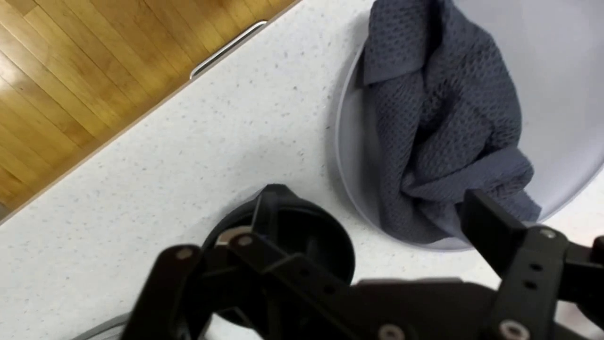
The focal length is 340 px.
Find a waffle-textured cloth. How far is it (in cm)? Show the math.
Location: (439, 83)
Edges: (377, 124), (519, 108)
Apparent size = sqrt((519 - 377)**2 + (124 - 108)**2) = 143 px
Actual size ~ 10.1 cm
Distance = focal length * actual size / apparent size = 340 * 10.1 / 143 = 24.0 cm
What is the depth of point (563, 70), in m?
0.287
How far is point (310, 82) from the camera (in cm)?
26.6
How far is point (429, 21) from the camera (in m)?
0.229
